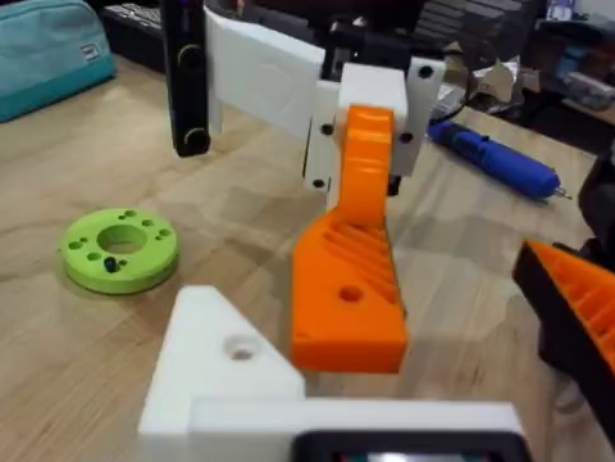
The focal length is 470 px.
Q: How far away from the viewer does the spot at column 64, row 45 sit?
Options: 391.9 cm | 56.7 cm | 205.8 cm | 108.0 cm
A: 56.7 cm
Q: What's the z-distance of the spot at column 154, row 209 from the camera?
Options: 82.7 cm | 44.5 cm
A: 44.5 cm
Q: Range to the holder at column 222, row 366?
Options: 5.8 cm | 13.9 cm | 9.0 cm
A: 13.9 cm
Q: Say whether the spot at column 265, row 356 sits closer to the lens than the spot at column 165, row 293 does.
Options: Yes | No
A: Yes
